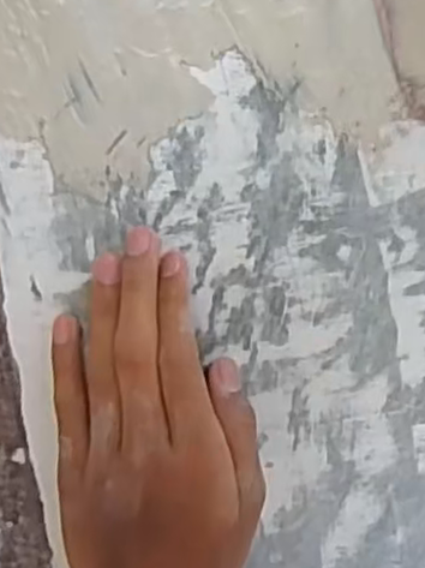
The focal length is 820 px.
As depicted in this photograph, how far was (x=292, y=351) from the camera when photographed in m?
0.37

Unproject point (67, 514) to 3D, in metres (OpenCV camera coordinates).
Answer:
(-0.064, 0.103, 0.372)

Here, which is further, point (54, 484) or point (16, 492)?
point (16, 492)

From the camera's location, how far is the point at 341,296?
36.9cm

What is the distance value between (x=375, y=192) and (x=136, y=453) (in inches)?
6.01

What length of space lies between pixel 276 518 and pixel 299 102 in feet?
0.64

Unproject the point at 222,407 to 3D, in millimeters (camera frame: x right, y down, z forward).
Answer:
(5, 54, 358)

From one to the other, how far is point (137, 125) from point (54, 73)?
0.04 meters

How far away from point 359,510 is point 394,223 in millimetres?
142

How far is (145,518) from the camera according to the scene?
34.5 cm

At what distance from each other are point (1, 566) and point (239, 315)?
0.18m

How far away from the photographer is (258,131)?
34.9 centimetres

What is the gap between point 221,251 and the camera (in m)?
0.36

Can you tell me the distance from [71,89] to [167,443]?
15.0cm

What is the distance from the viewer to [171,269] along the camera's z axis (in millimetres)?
350

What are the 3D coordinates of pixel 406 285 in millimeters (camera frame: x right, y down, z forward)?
(90, 1, 370)

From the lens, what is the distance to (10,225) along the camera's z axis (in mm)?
353

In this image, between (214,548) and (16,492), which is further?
(16,492)

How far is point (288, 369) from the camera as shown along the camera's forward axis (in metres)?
0.38

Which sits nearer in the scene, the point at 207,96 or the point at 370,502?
the point at 207,96

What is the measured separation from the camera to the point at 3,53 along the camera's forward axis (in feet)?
1.10
